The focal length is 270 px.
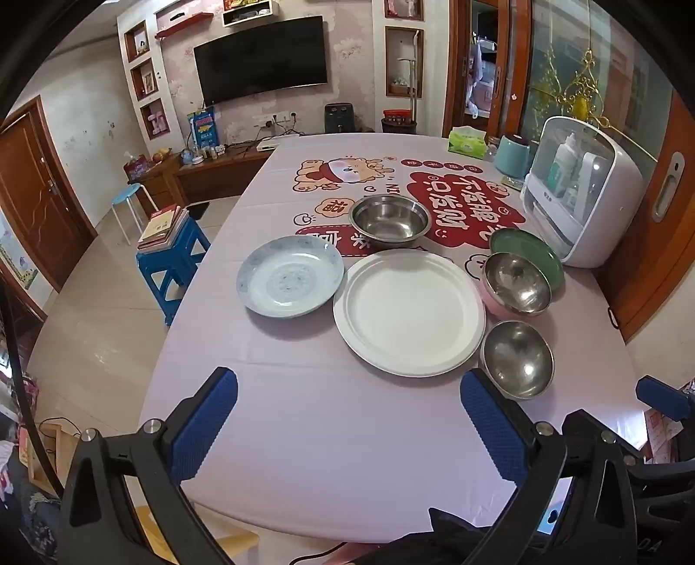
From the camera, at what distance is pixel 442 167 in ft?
2.319

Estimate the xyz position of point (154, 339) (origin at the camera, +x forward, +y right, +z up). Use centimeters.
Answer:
(125.4, -111.6, -25.8)

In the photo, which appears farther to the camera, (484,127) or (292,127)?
(292,127)

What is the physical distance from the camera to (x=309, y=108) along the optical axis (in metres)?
1.818

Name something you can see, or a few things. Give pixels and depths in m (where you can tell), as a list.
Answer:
- green tissue box (468, 143): 0.748 m
- smaller steel bowl (516, 359): 0.298 m
- large white plate (408, 312): 0.392 m
- wide steel basin (389, 217): 0.520 m
- teal kettle (514, 156): 0.641 m
- green plate (527, 252)

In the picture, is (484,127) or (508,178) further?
(484,127)

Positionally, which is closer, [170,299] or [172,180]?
[170,299]

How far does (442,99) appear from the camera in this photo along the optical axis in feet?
4.973

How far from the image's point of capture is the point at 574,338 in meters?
0.335

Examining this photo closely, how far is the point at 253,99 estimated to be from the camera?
1.738m

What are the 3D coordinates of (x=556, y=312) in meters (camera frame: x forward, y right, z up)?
(0.373, 0.380, -0.031)

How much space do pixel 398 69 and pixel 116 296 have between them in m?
2.767

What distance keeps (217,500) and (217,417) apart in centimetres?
27.3

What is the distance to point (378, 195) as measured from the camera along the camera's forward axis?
510 millimetres

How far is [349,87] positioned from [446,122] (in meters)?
0.866

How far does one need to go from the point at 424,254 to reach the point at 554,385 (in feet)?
1.024

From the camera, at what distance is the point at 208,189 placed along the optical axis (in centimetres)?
204.2

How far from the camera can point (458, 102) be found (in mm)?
1248
